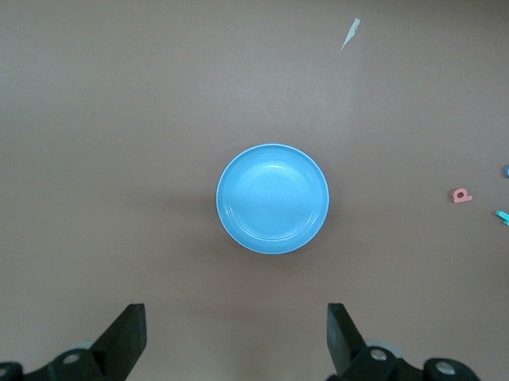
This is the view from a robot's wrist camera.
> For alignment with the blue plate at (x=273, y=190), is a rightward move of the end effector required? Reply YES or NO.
YES
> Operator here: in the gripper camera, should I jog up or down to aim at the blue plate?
Up
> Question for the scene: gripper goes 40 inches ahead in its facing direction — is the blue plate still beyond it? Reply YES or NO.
NO
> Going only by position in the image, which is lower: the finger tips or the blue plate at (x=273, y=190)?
The finger tips
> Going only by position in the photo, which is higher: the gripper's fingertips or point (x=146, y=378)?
The gripper's fingertips
